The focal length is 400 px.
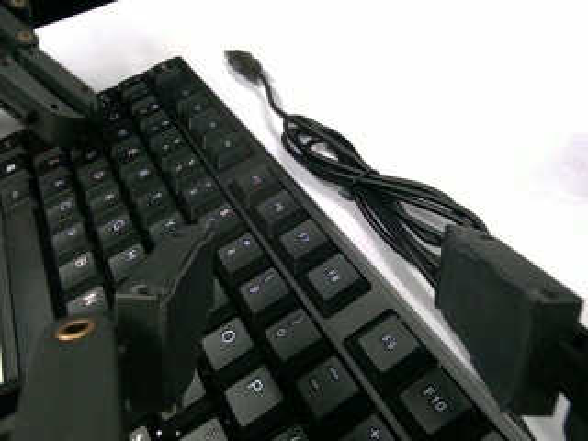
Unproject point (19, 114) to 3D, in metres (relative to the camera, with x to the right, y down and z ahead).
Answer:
(-0.128, -0.049, 0.182)

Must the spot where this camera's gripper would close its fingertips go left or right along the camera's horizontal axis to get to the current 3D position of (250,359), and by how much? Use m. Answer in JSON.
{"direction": "left", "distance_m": 0.020}

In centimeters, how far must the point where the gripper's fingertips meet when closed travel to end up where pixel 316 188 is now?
8.0

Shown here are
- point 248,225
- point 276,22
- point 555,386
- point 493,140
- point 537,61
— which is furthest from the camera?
point 276,22

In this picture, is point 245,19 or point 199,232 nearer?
point 199,232

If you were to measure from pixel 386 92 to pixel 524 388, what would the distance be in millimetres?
191

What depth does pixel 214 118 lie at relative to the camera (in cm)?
20.0

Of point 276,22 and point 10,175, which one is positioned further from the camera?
point 276,22

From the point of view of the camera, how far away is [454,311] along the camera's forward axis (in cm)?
9.2

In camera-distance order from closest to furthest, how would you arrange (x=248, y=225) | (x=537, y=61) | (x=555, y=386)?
1. (x=555, y=386)
2. (x=248, y=225)
3. (x=537, y=61)

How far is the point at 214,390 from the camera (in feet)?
0.405

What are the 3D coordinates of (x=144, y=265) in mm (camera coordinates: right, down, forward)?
(-28, 9, 75)

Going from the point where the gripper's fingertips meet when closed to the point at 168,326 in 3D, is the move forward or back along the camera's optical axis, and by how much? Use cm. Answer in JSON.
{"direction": "back", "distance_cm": 4.7}

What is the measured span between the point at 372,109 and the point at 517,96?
7.6 centimetres

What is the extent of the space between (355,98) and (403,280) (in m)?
0.121

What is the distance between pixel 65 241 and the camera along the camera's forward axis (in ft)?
0.546

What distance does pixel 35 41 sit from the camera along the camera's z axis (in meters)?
0.191

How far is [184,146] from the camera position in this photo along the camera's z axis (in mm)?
192

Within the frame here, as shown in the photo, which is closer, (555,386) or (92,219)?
(555,386)

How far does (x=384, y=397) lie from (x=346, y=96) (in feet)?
0.563

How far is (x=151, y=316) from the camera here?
65mm

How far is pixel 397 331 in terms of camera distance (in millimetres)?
120

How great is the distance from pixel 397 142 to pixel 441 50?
8.9cm

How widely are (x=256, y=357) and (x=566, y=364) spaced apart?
3.28 inches

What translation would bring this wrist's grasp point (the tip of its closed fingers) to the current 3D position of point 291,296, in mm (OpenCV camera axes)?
(-8, 19, 21)

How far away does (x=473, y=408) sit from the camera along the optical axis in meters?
0.105

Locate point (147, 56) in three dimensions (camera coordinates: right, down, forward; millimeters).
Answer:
(-110, -124, 296)
